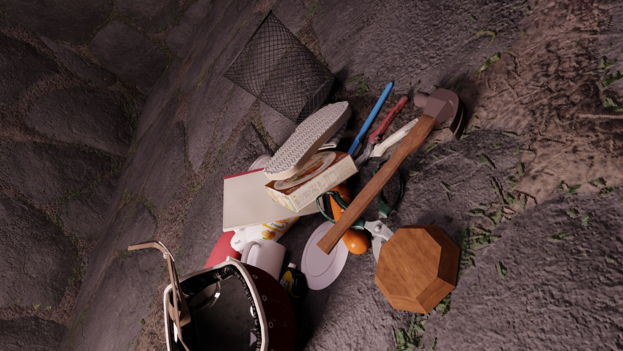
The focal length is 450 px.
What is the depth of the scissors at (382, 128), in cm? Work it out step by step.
Edge pixels: (408, 99), (355, 163)
Actual span parallel to the image plane ≈ 15.2 cm
Span in pixels = √((408 - 355)² + (163 - 99)²) = 83 px
Distance = focal length × actual span / span in pixels = 450 × 15.2 / 83 = 82.4 cm
